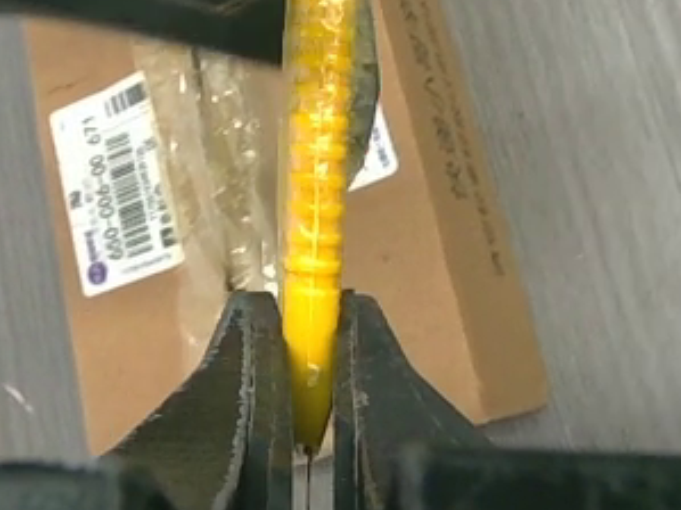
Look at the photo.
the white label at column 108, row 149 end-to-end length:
7.4 centimetres
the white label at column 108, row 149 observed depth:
33.5 centimetres
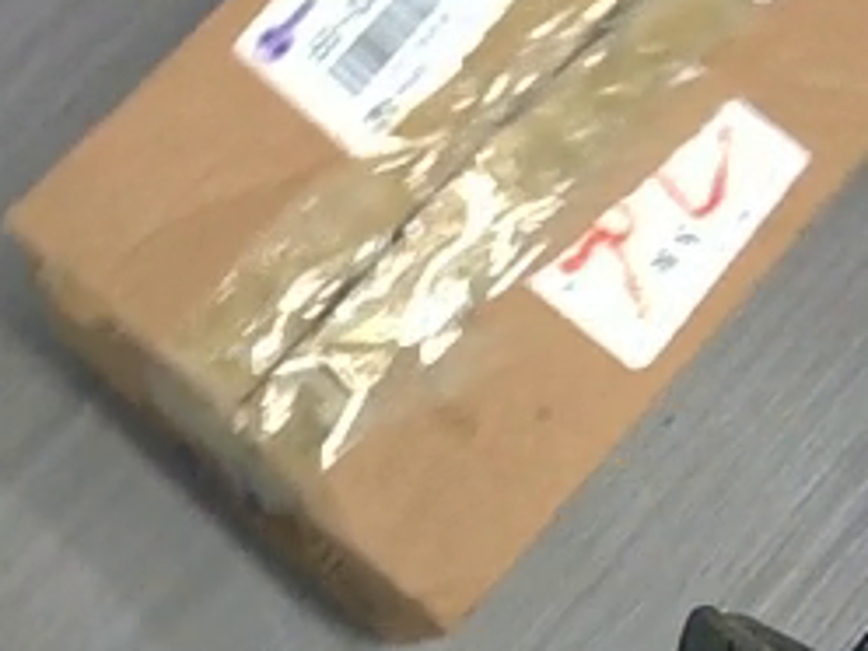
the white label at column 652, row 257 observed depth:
34.2 centimetres
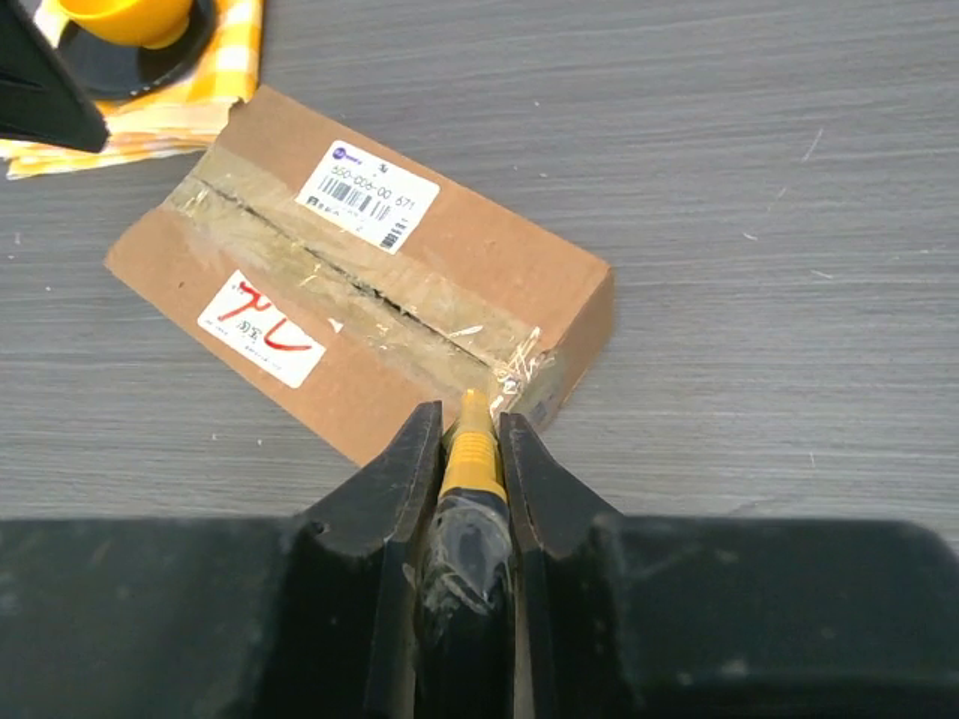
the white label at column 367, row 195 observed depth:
32.0 centimetres
